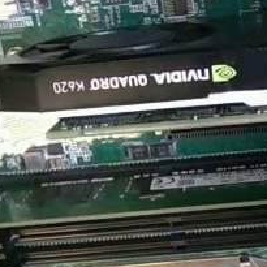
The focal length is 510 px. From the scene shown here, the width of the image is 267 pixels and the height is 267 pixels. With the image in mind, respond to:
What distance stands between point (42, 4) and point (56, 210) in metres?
0.065

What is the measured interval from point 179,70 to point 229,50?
1.1 cm

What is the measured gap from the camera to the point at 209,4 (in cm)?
16.6

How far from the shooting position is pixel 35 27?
0.179 meters

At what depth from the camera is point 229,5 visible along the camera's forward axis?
0.540 feet

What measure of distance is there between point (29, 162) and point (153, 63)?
0.103 m

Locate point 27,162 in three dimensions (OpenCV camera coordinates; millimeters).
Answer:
(-37, 11, 194)

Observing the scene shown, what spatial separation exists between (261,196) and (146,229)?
5.6 centimetres

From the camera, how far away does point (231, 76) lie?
3.98 inches

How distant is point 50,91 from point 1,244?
0.336 feet

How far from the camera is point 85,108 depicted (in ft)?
0.357

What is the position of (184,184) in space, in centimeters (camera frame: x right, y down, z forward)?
(1.7, 1.7, 16.8)

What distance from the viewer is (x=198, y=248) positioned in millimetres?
192

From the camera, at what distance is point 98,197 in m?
0.173

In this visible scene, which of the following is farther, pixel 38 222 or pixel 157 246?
pixel 157 246

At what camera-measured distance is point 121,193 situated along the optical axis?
172mm

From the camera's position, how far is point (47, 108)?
0.110 m

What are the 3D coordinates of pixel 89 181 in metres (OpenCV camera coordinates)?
(-0.015, 0.017, 0.185)

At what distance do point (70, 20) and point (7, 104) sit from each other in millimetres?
68
